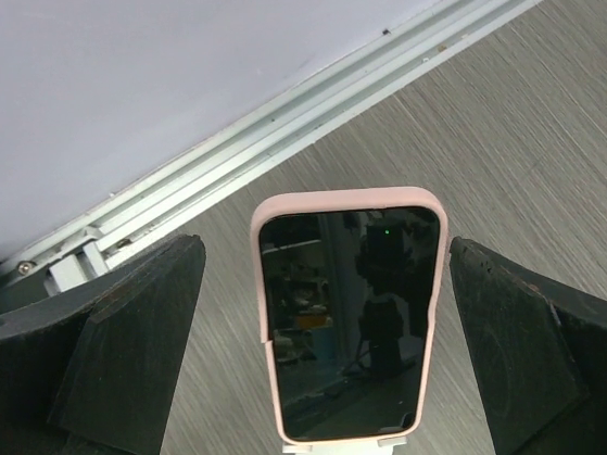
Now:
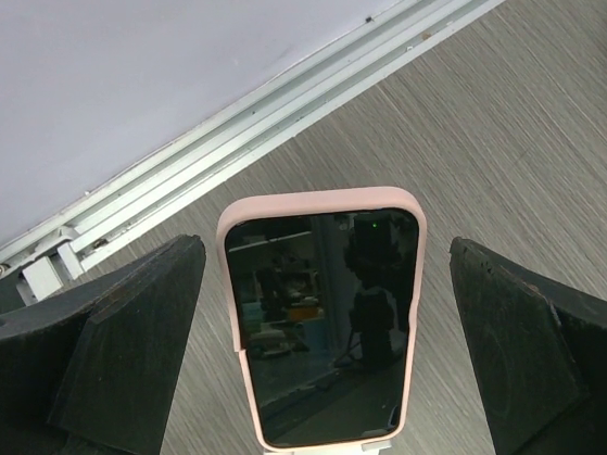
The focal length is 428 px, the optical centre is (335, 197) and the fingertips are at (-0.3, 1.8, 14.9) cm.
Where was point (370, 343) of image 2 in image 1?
[379, 352]
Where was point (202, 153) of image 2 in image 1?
[223, 158]
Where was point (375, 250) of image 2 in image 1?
[387, 256]
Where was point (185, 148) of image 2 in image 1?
[206, 153]
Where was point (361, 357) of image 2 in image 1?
[369, 366]
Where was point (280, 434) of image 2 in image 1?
[299, 429]
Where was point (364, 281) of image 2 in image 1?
[375, 288]
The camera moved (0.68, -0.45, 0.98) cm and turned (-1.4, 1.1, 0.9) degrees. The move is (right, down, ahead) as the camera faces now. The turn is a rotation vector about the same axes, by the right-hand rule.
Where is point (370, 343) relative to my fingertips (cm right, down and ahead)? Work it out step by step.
Match in image 1: (379, 352)
Lens distortion: small
Without the rotation = (379, 352) rotated by (1.4, -1.1, -0.9) degrees = (373, 339)
Parallax in y = 339 - 343 = -4 px, too small to triangulate
Estimated depth ≈ 17.9 cm
Right of the camera = (x - centre x) × depth / focal length = (370 - 335) × 17.9 / 428 = 1.5 cm
Down from the camera = (y - centre y) × depth / focal length = (343 - 197) × 17.9 / 428 = 6.1 cm
From the fingertips = (right, down, depth) - fingertips = (1.5, 6.1, 17.9) - (-0.3, 1.8, 14.9) = (1.8, 4.3, 3.0) cm
Between the fingers? no
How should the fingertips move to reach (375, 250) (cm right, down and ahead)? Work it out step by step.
Match in image 1: (387, 256)
Lens distortion: small
Without the rotation = (387, 256) rotated by (1.4, -1.1, -0.9) degrees = (379, 245)
Parallax in y = 245 - 250 = -5 px, too small to triangulate
Estimated depth ≈ 15.2 cm
Right of the camera = (x - centre x) × depth / focal length = (375 - 335) × 15.2 / 428 = 1.4 cm
Down from the camera = (y - centre y) × depth / focal length = (250 - 197) × 15.2 / 428 = 1.9 cm
From the fingertips = (right, down, depth) - fingertips = (1.4, 1.9, 15.2) - (-0.3, 1.8, 14.9) = (1.7, 0.1, 0.3) cm
Between the fingers? yes
